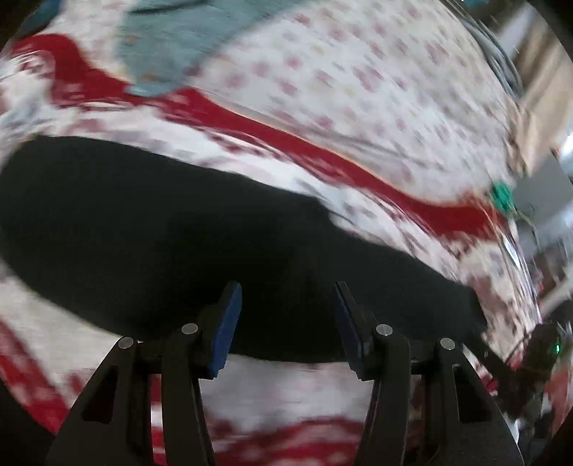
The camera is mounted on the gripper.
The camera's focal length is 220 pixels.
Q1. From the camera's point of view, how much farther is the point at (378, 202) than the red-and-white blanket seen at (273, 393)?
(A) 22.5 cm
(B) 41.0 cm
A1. A

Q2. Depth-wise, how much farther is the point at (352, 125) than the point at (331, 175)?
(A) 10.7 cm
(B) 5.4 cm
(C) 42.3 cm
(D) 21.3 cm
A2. B

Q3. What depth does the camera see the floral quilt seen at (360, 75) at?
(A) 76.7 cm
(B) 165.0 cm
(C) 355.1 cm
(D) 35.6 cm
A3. D

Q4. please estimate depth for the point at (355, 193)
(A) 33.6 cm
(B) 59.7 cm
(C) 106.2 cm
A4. A

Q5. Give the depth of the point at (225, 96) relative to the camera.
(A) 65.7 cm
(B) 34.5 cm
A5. B

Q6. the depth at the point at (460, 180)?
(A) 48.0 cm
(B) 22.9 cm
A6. A

